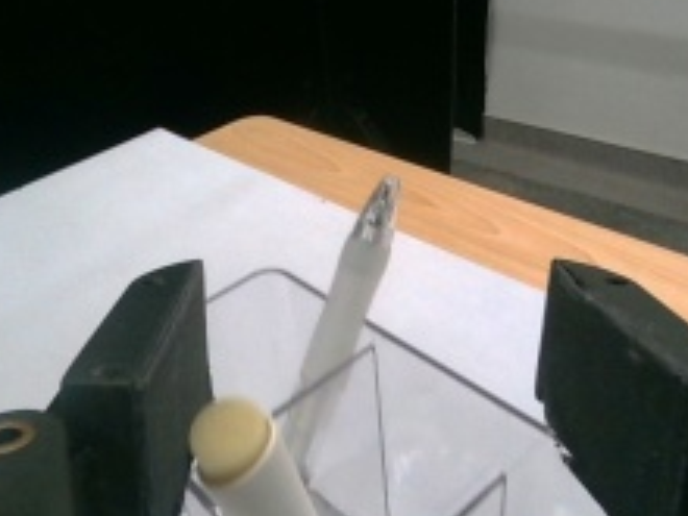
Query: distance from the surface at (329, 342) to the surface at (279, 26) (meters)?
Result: 1.120
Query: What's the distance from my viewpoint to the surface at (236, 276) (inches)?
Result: 14.5
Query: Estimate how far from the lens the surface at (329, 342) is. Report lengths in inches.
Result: 6.5
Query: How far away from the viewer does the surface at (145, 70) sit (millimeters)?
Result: 997
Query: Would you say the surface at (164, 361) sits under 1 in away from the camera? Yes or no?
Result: No.
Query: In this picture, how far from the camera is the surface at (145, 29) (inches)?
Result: 38.4
